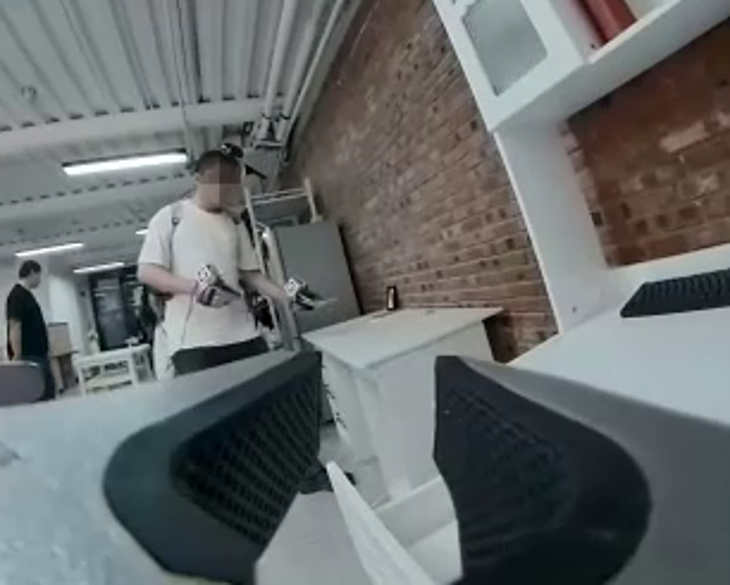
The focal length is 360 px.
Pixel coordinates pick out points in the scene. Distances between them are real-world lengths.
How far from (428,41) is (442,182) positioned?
2.067 ft

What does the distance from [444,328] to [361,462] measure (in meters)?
1.10

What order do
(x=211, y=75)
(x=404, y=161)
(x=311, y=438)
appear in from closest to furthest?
1. (x=311, y=438)
2. (x=404, y=161)
3. (x=211, y=75)

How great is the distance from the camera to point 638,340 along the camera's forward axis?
0.58 metres

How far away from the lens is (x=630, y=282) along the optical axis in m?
0.80

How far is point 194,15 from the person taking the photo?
5.830 feet

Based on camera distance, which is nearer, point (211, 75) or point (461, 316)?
point (461, 316)

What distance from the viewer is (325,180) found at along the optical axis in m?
2.92

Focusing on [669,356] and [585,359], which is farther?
[585,359]

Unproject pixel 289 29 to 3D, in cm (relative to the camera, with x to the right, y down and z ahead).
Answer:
(-46.4, -149.4, 170.5)

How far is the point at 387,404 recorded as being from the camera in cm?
123.3

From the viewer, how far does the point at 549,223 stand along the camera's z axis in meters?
0.80

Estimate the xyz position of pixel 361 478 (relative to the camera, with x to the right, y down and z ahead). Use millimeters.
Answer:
(-21, 964, 1880)

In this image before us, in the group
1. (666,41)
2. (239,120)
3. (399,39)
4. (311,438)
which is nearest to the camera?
(311,438)

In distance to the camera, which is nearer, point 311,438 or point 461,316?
point 311,438

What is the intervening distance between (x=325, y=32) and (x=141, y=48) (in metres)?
1.41

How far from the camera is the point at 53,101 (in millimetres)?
2171

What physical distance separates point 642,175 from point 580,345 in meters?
0.47

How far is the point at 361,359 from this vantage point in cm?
126.3

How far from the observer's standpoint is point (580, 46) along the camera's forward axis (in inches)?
19.51

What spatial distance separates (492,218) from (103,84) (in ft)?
9.98

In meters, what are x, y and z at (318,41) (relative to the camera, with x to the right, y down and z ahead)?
(-0.314, -1.552, 1.894)

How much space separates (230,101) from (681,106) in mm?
3374
